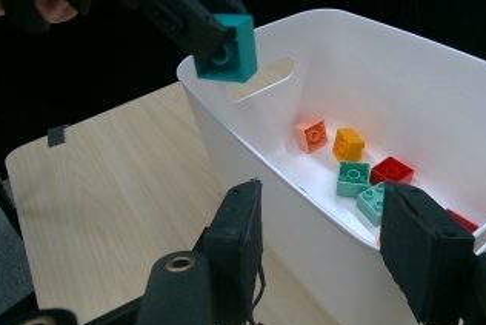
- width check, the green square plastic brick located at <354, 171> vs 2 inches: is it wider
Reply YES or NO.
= NO.
